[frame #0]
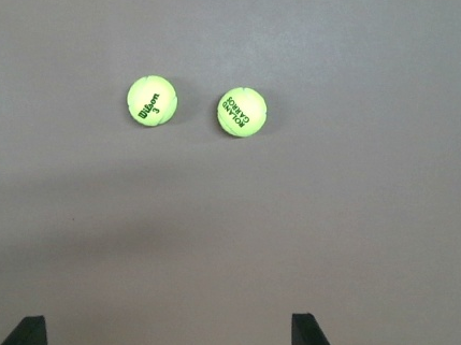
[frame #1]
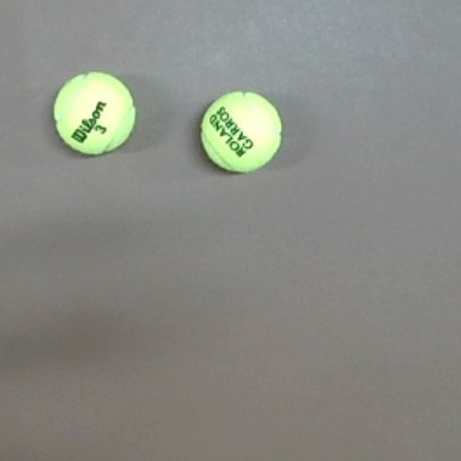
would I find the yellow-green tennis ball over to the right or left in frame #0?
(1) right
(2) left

2

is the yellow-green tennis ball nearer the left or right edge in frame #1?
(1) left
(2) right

1

